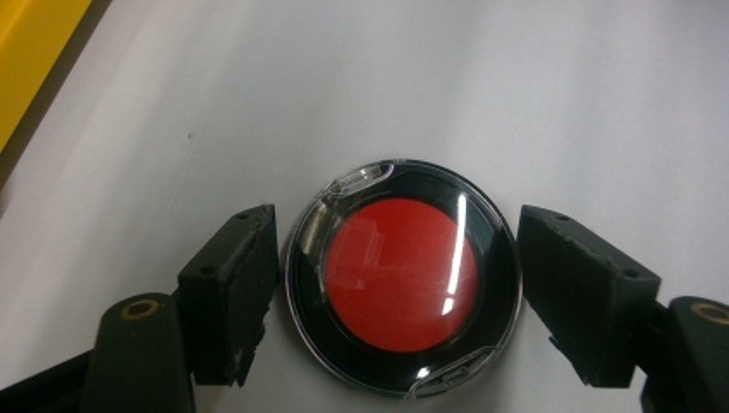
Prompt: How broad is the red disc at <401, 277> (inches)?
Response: about 1.6 inches

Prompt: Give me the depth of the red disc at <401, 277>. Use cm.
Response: about 10.1 centimetres

